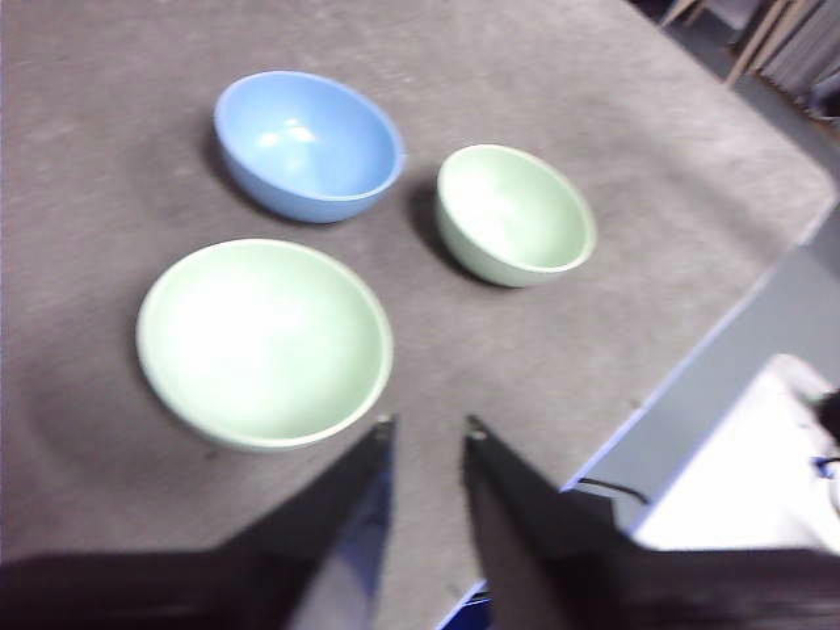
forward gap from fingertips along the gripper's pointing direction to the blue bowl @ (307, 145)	0.403 metres.
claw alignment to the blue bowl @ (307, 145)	Left by 0.102 metres / up by 0.031 metres.
